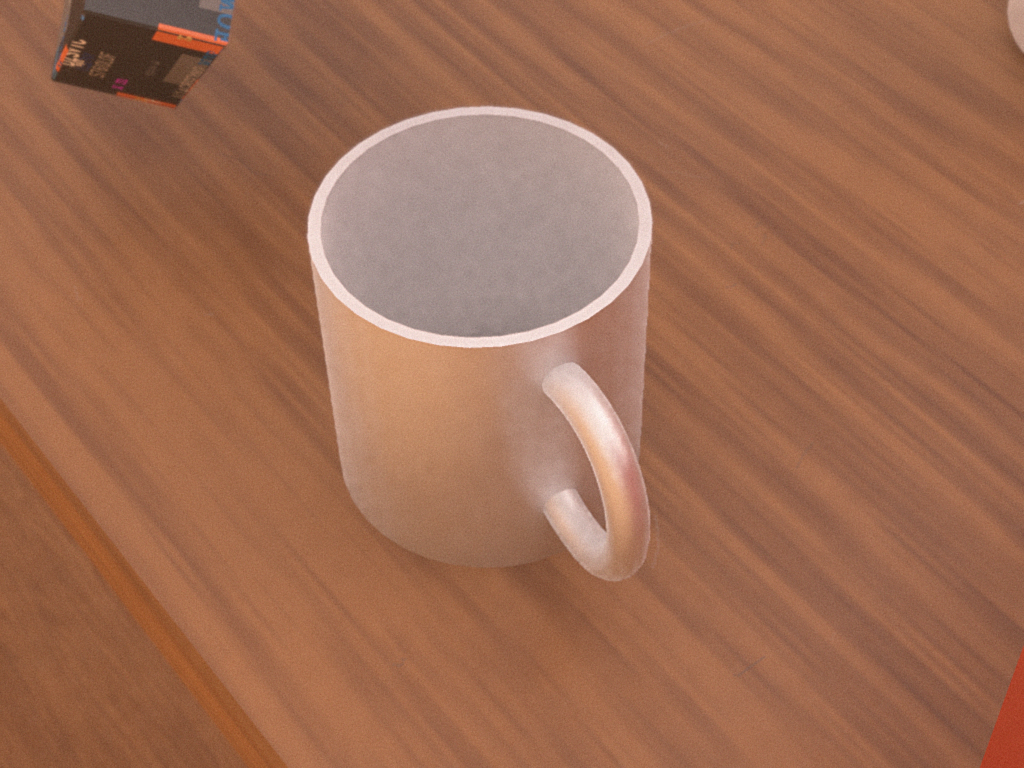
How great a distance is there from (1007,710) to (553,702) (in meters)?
0.171

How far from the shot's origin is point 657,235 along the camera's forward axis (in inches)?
21.23

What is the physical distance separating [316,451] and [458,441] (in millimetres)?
76

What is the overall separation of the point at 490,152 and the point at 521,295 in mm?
52

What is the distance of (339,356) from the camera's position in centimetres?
42.8

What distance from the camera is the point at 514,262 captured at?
1.599 feet

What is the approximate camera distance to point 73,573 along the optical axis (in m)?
1.301

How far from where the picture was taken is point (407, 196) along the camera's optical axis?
462 mm

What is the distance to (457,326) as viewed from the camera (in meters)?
0.506

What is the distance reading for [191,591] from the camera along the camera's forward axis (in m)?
0.459

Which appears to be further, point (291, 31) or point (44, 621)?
point (44, 621)

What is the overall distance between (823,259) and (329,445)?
0.157m

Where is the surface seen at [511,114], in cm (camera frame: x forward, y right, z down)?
(44.9, 0.0, -6.7)

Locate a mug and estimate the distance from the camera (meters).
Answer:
(499, 406), 0.414 meters

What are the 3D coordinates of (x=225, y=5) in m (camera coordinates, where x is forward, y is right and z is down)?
(0.489, -0.078, -0.103)

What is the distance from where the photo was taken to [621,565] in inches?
16.25

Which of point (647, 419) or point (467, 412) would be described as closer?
point (467, 412)

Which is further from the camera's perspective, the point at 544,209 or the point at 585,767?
the point at 544,209
